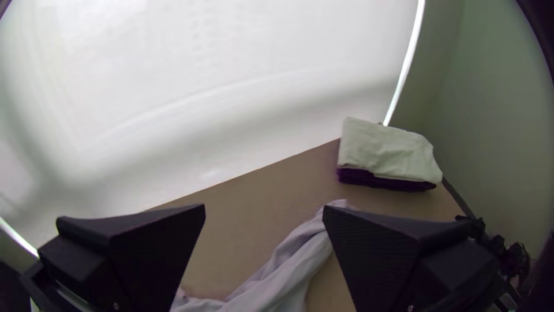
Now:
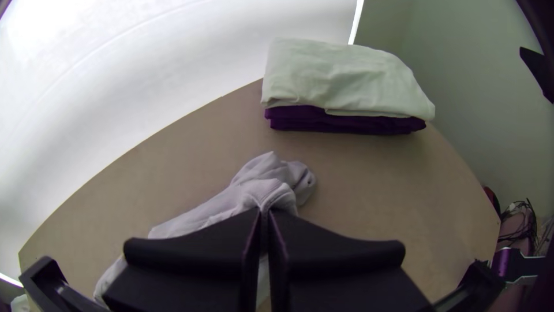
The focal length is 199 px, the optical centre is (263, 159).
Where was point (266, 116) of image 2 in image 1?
[337, 173]
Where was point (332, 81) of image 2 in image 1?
[380, 156]
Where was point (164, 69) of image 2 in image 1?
[268, 124]
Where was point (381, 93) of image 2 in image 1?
[409, 166]
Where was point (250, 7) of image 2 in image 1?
[331, 87]
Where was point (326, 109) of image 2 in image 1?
[375, 173]
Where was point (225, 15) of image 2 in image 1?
[315, 91]
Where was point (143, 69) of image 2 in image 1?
[255, 121]
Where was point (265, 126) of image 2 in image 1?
[333, 179]
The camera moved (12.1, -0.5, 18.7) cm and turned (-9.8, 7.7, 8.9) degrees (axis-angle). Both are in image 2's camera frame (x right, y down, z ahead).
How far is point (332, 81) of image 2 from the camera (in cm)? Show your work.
In image 1: (380, 156)
Lens distortion: too large to triangulate
Estimated depth ≈ 29.2 cm
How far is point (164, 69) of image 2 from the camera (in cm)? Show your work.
In image 1: (268, 124)
Lens distortion: too large to triangulate
Estimated depth ≈ 33.8 cm
